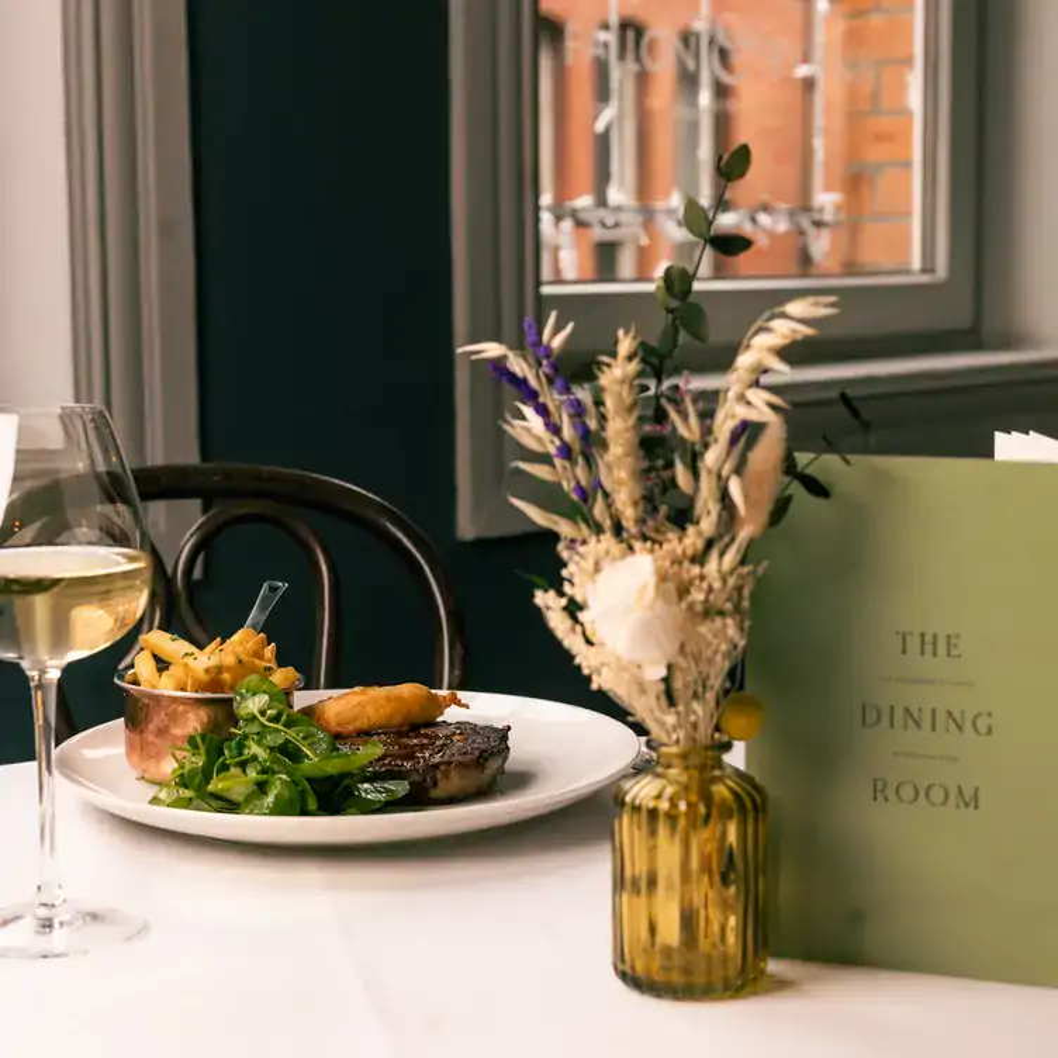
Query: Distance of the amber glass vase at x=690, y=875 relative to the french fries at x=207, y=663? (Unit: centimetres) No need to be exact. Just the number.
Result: 35
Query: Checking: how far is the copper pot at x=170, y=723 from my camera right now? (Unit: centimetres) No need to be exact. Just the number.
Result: 144
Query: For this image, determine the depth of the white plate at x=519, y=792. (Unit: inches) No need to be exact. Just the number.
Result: 57
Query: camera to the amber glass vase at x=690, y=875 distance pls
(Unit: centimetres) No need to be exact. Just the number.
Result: 120
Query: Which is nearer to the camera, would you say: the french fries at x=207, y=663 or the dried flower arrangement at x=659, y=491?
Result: dried flower arrangement
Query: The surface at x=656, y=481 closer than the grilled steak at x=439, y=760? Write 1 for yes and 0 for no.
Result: 1
